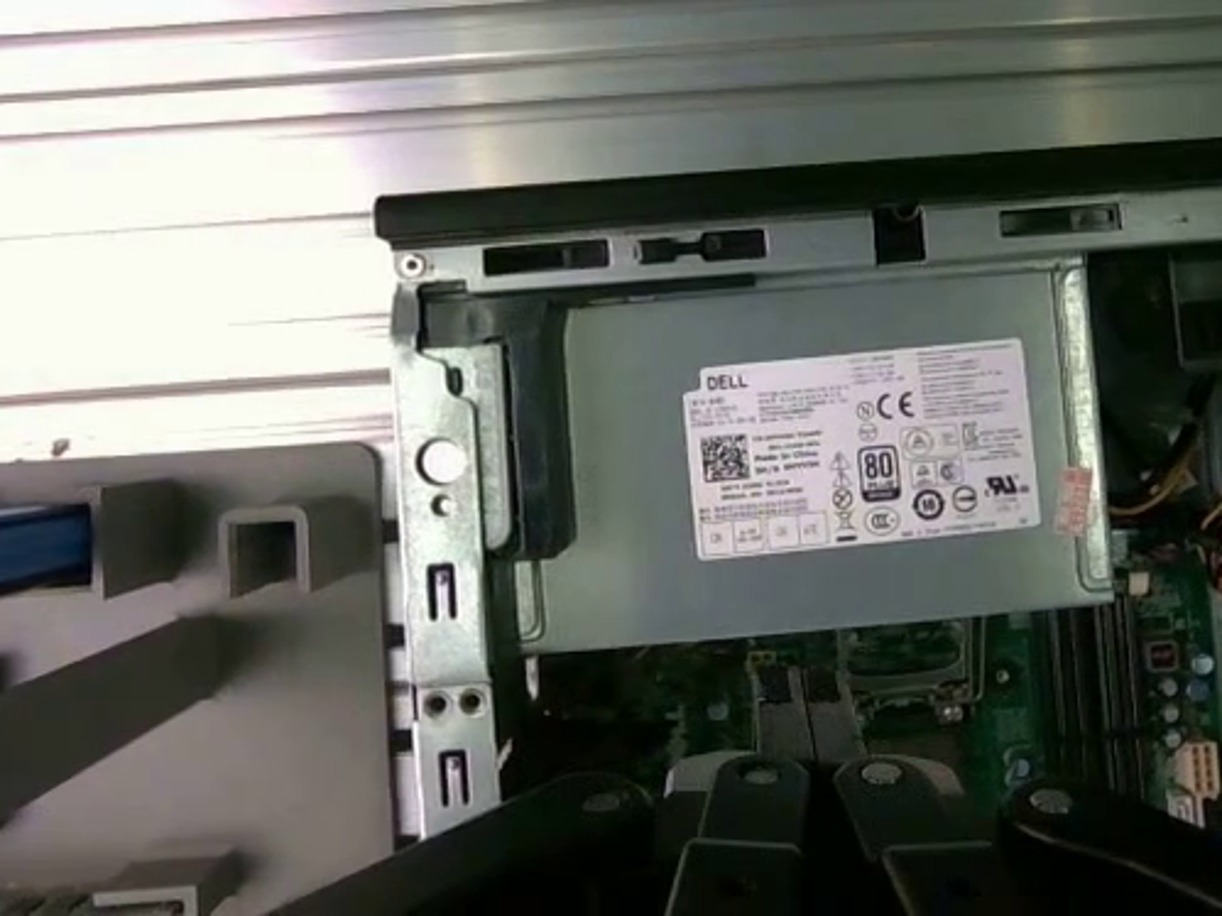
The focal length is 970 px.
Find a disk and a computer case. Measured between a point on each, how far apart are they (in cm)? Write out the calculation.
Disk: at (3, 552), depth ≈ 28.8 cm
Computer case: at (446, 576), depth ≈ 19.8 cm
Offset in the image plane ≈ 16.2 cm
Depth offset = 28.8 − 19.8 = 9.0 cm
Straight-line distance = √(offset in the image plane² + depth offset²) = √(16.2² + 9.0²) = 18.5 cm
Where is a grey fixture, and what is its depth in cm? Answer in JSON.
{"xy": [251, 699], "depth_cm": 35.9}
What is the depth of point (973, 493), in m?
0.217
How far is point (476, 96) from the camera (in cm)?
37.9
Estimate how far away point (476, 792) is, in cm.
19.5
